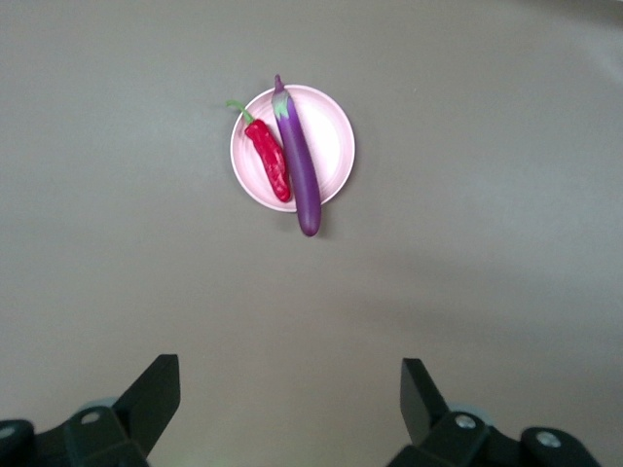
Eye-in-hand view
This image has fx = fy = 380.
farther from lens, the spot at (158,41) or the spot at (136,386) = The spot at (158,41)
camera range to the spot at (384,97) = 61.4 cm
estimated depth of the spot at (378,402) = 67.2 cm
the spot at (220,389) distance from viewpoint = 67.9 cm
